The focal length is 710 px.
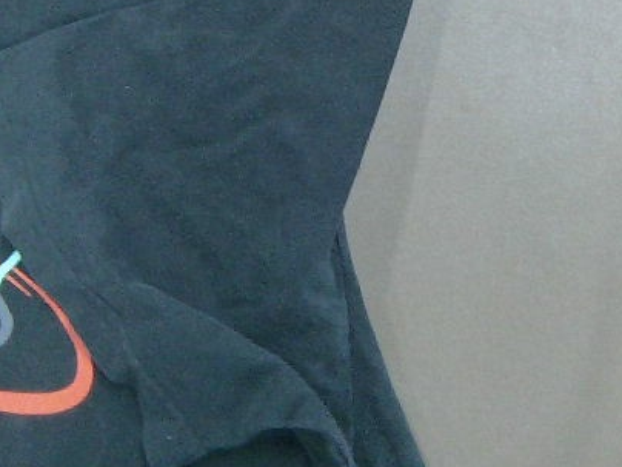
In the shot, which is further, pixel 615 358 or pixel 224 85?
pixel 224 85

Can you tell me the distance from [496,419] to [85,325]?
169mm

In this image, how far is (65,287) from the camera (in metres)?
0.300

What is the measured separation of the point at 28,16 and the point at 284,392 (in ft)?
0.646

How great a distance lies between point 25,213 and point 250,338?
0.108 metres

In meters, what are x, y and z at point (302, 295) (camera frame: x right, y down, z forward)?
(-0.003, 0.025, 0.292)

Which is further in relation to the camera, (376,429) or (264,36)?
(264,36)

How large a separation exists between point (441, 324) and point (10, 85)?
20.9 cm

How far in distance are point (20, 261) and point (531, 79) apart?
227 mm

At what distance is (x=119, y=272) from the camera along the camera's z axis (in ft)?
0.981

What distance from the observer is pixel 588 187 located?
0.288m

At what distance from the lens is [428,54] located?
300mm

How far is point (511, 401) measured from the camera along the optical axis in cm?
28.2

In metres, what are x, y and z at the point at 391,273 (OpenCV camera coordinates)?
(0.033, 0.016, 0.291)

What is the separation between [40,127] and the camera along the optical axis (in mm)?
308

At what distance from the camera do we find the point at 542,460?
27.9 centimetres

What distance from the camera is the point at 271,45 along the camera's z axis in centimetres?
30.5

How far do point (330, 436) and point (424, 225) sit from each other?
90mm

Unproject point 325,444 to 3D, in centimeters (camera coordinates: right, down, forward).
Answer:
(0.6, 7.9, 27.5)

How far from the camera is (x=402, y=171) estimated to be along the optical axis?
295 millimetres

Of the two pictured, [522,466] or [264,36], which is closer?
[522,466]
